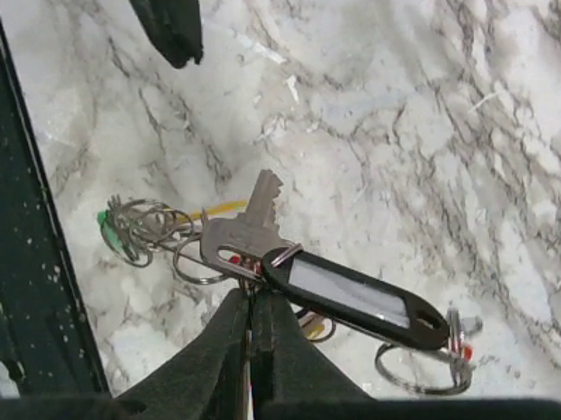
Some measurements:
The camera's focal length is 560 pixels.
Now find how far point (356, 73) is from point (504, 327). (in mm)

Approximately 202 millimetres.

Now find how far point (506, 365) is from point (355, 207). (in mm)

Approximately 151 millimetres.

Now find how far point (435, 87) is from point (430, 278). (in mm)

Approximately 132 millimetres.

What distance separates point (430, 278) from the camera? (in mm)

The depth is 375 millimetres.

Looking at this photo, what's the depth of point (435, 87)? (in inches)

15 inches from the camera.

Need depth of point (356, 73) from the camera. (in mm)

Roughly 384 millimetres.

